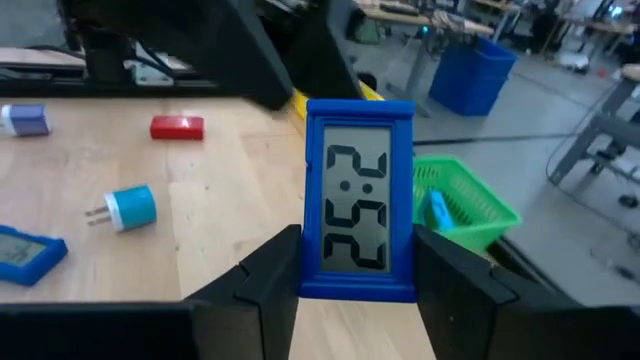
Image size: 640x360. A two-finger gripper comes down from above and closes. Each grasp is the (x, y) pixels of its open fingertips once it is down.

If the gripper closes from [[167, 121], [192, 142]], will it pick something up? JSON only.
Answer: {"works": true}

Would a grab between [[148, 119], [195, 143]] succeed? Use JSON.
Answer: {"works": false, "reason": "slips"}

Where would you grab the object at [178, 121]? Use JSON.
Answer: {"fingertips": [[143, 127], [213, 131]]}

